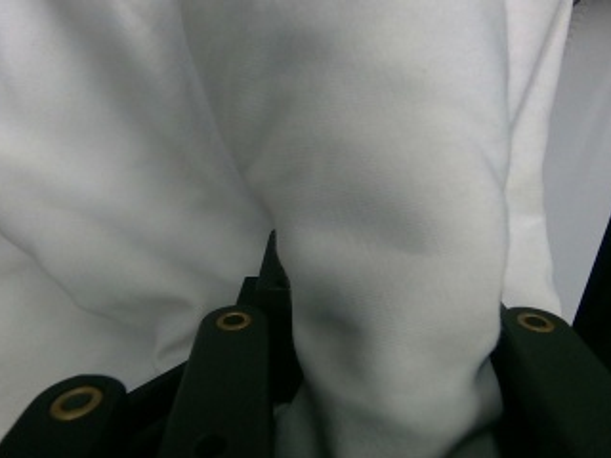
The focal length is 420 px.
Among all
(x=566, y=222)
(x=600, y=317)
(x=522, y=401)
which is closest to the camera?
(x=522, y=401)

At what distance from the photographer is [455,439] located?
0.205 feet

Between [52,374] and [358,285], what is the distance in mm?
180

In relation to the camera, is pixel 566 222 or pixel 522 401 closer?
pixel 522 401

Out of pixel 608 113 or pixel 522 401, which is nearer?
pixel 522 401

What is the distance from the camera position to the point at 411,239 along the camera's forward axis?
0.061m

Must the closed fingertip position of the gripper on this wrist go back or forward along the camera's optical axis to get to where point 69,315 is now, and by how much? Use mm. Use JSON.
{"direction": "forward", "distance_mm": 79}

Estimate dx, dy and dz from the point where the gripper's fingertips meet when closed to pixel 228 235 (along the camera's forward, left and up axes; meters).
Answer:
(0.022, 0.039, 0.005)

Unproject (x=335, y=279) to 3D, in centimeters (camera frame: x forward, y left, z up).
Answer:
(6.5, -0.5, -0.8)

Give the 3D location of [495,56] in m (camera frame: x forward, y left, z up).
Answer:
(0.065, -0.030, 0.028)

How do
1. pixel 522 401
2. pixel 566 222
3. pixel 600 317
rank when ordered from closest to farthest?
1. pixel 522 401
2. pixel 566 222
3. pixel 600 317

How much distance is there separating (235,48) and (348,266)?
0.045 metres

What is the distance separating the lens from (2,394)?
18.2 centimetres

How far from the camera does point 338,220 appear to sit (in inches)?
2.59

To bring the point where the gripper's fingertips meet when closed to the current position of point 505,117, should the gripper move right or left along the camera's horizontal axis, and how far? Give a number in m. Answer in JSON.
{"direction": "right", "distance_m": 0.019}

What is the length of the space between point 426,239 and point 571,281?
20.9 cm

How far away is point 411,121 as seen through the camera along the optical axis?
0.198 feet

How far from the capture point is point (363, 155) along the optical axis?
0.063m

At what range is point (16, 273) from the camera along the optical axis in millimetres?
194

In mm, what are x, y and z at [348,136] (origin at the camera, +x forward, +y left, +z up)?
(64, -7, 14)

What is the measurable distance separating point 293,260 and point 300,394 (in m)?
0.025

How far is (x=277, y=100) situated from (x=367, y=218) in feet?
0.085

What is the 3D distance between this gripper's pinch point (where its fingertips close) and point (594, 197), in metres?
0.199

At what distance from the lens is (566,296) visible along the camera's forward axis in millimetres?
219

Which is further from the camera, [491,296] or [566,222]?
[566,222]

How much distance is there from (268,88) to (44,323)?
0.575 ft

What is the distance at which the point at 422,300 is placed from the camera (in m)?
0.061
